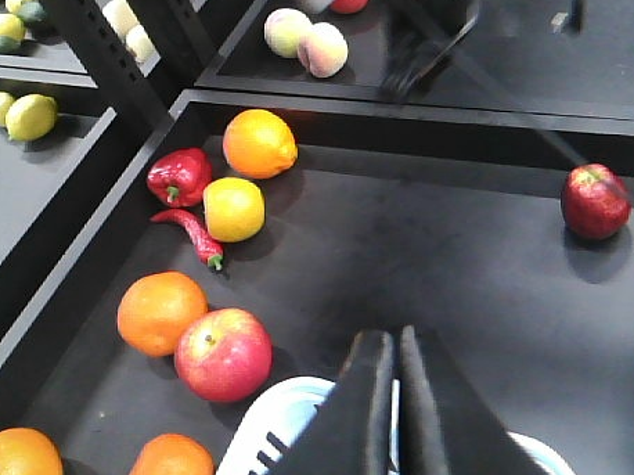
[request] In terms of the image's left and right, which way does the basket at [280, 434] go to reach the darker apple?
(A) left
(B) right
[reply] B
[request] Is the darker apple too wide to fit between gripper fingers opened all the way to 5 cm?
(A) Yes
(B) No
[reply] A
